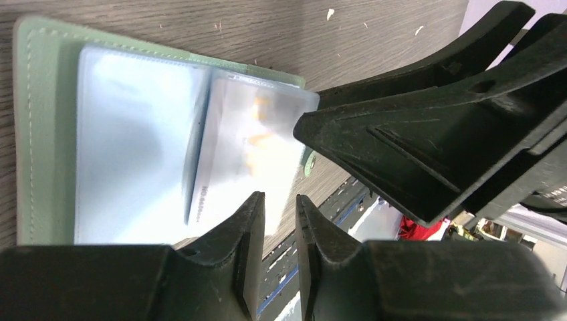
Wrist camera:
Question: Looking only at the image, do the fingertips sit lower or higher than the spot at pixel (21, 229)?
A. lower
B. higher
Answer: B

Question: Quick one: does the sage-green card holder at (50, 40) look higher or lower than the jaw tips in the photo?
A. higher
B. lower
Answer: A

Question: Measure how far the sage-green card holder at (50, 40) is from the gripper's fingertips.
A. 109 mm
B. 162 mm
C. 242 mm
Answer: A

